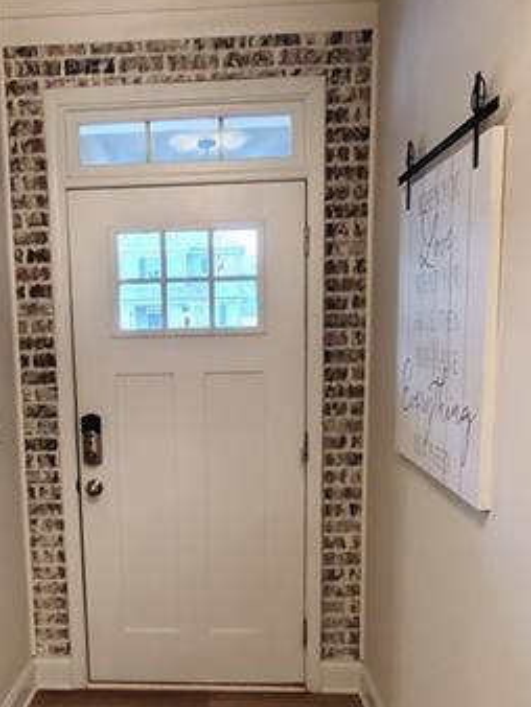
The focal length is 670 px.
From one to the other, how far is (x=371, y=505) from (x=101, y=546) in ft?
3.56

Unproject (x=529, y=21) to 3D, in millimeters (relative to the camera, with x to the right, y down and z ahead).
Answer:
(462, -585, 1361)

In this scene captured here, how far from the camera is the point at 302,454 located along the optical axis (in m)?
2.65

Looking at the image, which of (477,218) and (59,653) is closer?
(477,218)

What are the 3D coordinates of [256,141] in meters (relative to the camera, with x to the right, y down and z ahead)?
(-0.06, -0.77, 2.62)

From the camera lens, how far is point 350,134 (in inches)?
104

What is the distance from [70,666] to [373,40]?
8.81 feet

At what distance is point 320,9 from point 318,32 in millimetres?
75

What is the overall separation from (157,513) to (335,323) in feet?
3.35

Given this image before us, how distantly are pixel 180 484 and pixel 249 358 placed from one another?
1.86ft

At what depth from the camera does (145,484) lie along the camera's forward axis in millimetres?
2613

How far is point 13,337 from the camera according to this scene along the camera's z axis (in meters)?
2.54

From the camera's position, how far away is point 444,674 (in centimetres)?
172

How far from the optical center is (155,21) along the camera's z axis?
2558mm

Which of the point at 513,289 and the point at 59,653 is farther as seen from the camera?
the point at 59,653

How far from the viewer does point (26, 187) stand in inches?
100

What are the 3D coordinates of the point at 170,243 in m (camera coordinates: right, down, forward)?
(-0.38, -0.40, 2.58)

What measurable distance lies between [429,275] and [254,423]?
3.37ft

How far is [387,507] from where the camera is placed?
2.37 meters

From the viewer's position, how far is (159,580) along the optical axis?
2.63 meters

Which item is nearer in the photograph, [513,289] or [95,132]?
[513,289]
